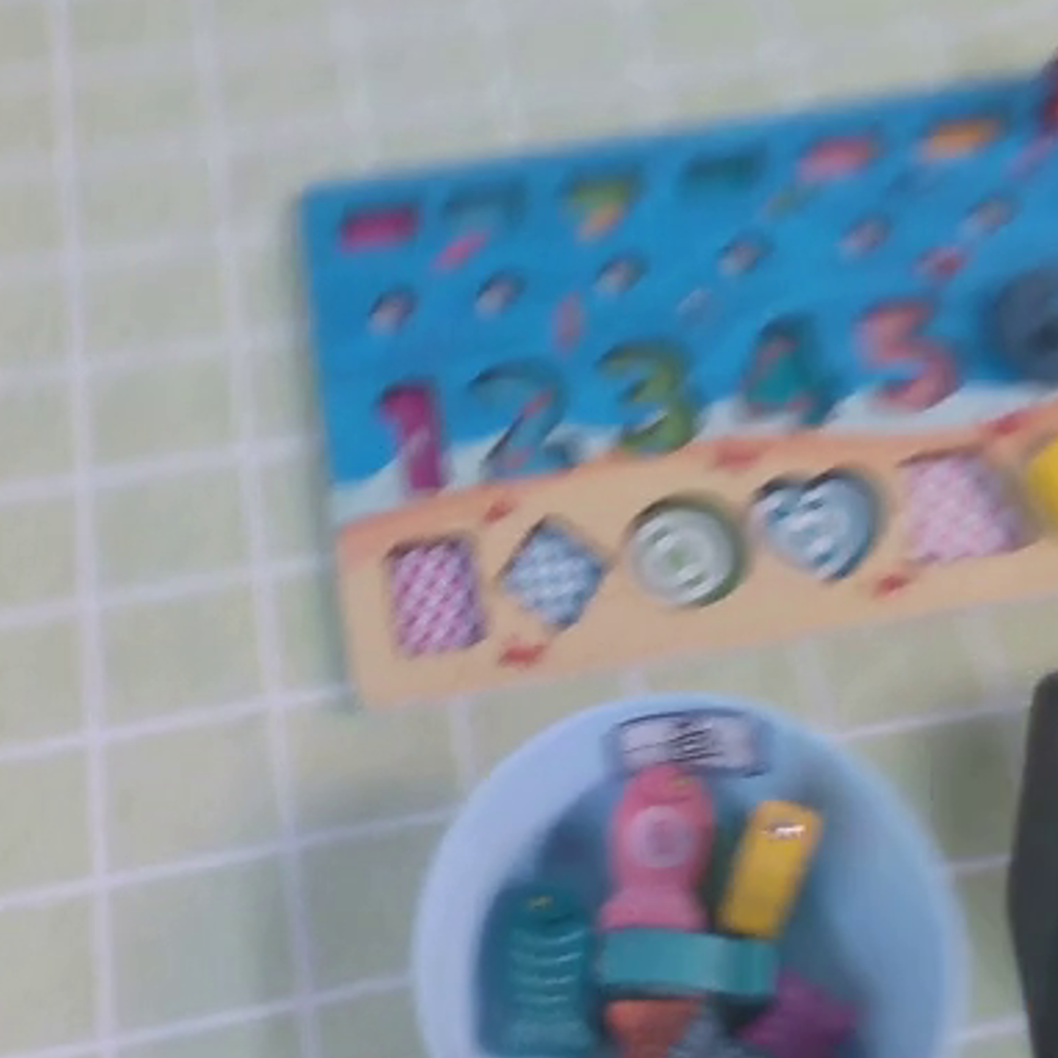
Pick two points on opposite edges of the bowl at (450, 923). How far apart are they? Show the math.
Physical span ≈ 11.7 cm
Edges: (422, 891), (951, 891)
Apparent span = 951 - 422 = 529 px
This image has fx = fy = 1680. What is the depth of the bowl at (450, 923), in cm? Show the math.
Depth = focal length * physical span / apparent span = 1680 * 11.7 / 529 = 37.2 cm
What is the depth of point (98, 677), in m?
0.456
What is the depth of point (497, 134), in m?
0.552
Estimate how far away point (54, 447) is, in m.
0.494
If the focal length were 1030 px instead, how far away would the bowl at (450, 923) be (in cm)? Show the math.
Depth = focal length * physical span / apparent span = 1030 * 11.7 / 529 = 22.8 cm
